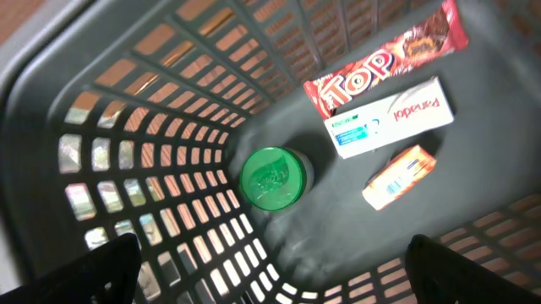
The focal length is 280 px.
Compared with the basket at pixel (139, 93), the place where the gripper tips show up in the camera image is lower.
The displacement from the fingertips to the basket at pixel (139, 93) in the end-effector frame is 10.1 cm left, 2.0 cm up and 13.8 cm forward.
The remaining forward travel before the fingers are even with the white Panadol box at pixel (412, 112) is 21.2 cm.
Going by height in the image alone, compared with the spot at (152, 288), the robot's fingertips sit higher.
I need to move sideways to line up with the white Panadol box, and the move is 15.0 cm right.
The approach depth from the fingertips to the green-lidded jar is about 16.7 cm.
